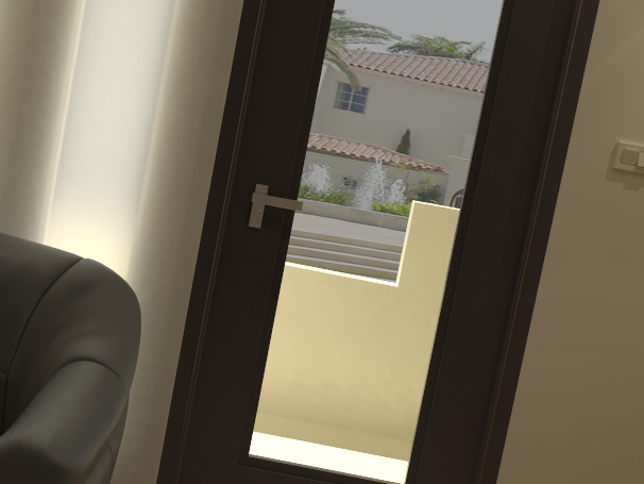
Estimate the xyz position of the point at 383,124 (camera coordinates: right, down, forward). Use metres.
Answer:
(0.18, -0.35, 2.82)

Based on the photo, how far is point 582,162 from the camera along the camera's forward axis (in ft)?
9.16

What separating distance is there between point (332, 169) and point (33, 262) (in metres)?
0.91

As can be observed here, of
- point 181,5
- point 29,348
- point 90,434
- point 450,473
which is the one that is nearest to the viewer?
point 90,434

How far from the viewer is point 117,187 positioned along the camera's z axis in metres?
2.76

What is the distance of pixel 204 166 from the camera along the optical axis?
2.76 metres

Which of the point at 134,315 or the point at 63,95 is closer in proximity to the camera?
the point at 134,315

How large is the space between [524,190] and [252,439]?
3.68ft

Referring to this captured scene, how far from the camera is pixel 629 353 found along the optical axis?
2.86 metres

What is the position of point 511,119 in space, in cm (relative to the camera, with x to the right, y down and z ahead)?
(56, -36, 280)

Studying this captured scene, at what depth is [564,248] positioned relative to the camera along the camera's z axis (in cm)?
282

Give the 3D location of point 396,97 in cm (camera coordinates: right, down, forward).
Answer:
(22, -43, 281)

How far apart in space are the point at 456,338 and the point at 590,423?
470 mm

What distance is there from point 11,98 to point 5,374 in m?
0.84

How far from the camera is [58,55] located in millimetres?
2709

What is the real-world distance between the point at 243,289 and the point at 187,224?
0.26 meters

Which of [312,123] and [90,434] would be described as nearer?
[90,434]

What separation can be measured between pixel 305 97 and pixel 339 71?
0.13 metres

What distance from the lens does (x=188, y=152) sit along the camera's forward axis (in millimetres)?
2751

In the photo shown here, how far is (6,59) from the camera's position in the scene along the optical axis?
8.88ft

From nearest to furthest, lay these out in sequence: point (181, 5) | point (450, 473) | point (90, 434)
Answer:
point (90, 434)
point (181, 5)
point (450, 473)

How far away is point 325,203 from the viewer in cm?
285

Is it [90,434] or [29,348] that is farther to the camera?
[29,348]
